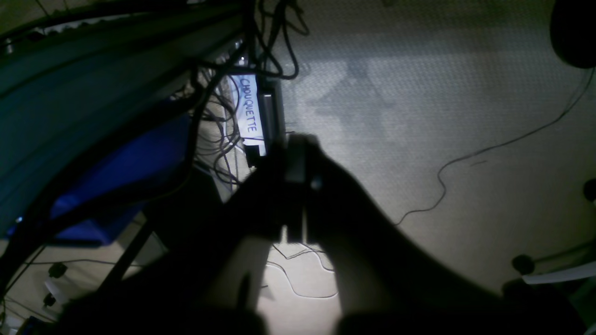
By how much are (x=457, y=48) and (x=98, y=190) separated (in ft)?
2.36

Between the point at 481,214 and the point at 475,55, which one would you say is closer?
the point at 475,55

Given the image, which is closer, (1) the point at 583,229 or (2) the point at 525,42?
(2) the point at 525,42

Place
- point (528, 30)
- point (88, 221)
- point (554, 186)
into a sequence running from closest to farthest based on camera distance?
point (88, 221) → point (528, 30) → point (554, 186)

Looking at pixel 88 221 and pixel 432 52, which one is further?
pixel 432 52

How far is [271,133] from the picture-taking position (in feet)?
2.16

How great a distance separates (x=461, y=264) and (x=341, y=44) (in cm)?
93.7

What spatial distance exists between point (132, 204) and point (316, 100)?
1.876 feet

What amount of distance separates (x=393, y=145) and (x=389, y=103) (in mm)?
127

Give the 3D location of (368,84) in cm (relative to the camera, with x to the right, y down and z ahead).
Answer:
(17.8, -21.0, 64.4)

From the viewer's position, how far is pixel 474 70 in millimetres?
613

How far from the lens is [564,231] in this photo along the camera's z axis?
2.870ft

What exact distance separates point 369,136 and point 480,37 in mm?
331

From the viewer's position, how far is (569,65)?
0.59 metres

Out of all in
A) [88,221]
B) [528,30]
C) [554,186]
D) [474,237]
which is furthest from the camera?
[474,237]

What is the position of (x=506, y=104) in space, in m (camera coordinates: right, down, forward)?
(0.536, -0.162, 0.651)

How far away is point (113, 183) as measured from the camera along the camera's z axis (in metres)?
0.14

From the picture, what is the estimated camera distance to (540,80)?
2.021 ft

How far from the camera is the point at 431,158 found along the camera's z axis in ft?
2.44

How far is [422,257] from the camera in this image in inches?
2.24

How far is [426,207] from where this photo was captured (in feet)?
2.75

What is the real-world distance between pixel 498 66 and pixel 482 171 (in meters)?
0.30

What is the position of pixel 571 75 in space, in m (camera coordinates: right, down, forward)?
(0.663, -0.225, 0.606)
